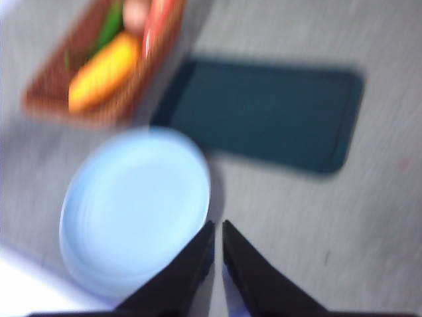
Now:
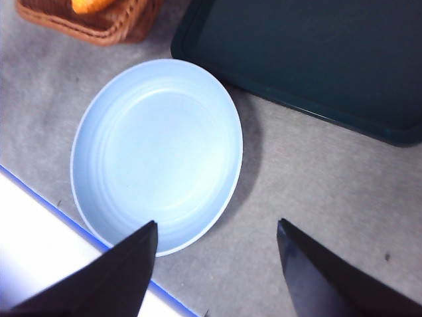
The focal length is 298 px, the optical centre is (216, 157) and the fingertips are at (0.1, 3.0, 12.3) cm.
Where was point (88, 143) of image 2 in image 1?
[76, 203]
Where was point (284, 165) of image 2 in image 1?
[242, 203]
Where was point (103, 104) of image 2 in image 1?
[90, 171]
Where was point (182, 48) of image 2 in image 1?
[158, 124]
